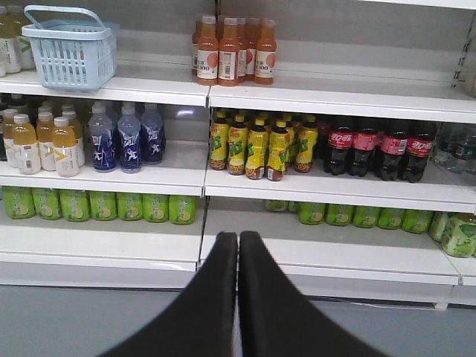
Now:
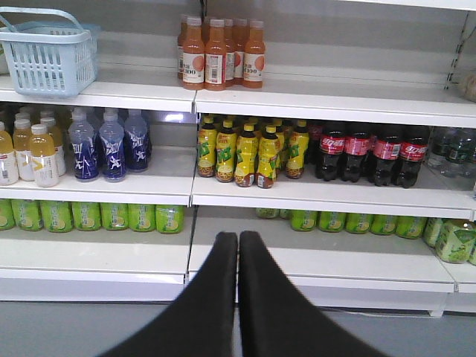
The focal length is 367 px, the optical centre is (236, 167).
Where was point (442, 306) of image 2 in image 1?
[446, 298]
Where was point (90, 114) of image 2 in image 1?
[109, 108]
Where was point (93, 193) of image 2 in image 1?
[110, 182]
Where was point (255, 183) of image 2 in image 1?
[265, 176]
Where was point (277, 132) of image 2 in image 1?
[287, 127]
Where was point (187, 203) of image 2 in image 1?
[200, 194]
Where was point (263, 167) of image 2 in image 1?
[273, 161]
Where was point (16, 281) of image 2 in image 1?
[37, 266]
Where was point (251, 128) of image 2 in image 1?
[262, 122]
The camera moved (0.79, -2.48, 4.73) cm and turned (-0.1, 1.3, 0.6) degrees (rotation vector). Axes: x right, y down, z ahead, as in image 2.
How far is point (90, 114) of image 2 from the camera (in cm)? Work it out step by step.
Match in image 1: (109, 108)
Lens distortion: small
With the camera's turn undone = (109, 108) rotated by (0.1, -1.3, -0.6) degrees = (99, 108)
Parallax in x = 99 - 90 = 9 px, too small to triangulate
Depth by eye: about 112.7 cm
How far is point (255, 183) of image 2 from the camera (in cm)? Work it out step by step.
Match in image 1: (265, 176)
Lens distortion: small
With the camera's turn undone = (265, 176) rotated by (0.1, -1.3, -0.6) degrees = (257, 175)
Parallax in y = 175 - 183 = -8 px, too small to triangulate
Depth by eye: about 122.4 cm
